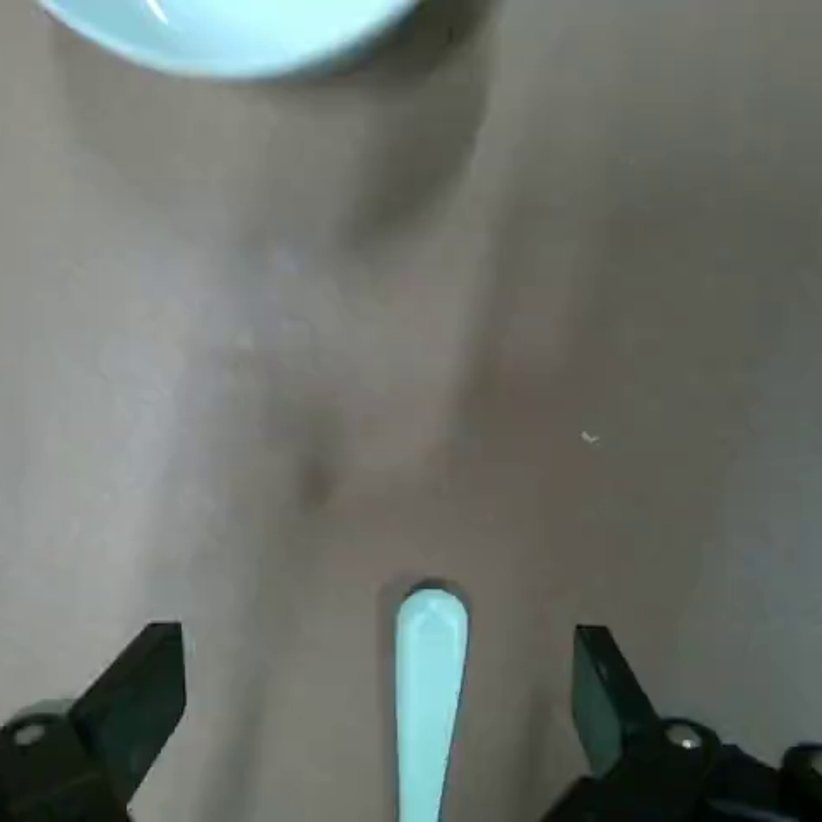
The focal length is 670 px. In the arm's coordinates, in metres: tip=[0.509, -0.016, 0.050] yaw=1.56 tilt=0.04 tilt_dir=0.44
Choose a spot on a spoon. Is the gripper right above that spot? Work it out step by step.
Spoon: at (428, 702)
Where the gripper would land: (390, 559)
Error right in the picture ≈ 0.011 m
Error up in the picture ≈ -0.046 m
Picture right, in the arm's axes = (cos(yaw), sin(yaw)) = (cos(1.56), sin(1.56)) = (0.011, 1.000)
Picture up, in the arm's axes = (-sin(yaw), cos(yaw)) = (-1.000, 0.011)
Move = error right · picture right + error up · picture up = 0.011 · (0.011, 1.000) + (-0.046) · (-1.000, 0.011) = (0.046, 0.010) m
New position = tip + move = (0.509, -0.016) + (0.046, 0.010) = (0.555, -0.006) m
Length of the move = √(0.046² + 0.010²) = 0.047 m
Lined up (within 0.02 m)? 0.047 ≥ 0.02, so no
